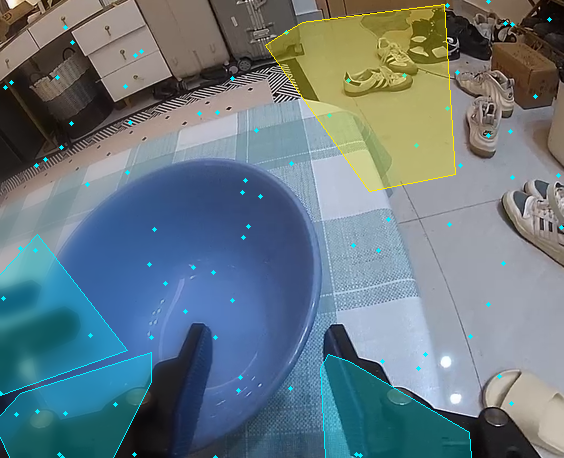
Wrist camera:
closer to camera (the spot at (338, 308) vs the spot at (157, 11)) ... the spot at (338, 308)
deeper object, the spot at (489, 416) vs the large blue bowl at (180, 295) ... the large blue bowl at (180, 295)
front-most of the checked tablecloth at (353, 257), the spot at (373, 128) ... the checked tablecloth at (353, 257)
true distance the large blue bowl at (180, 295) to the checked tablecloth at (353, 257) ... 13.6 centimetres
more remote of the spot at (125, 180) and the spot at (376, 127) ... the spot at (376, 127)
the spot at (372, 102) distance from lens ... 124.2 centimetres
